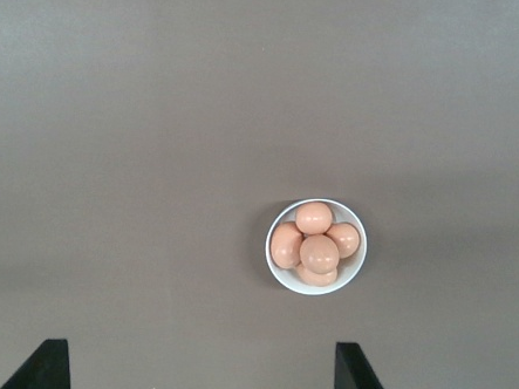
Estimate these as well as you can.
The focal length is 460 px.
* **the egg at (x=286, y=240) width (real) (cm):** 3
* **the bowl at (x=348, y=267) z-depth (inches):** 21
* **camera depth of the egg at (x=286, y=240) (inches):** 21
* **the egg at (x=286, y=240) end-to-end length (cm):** 5
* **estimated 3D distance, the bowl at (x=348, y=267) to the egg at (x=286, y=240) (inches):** 3
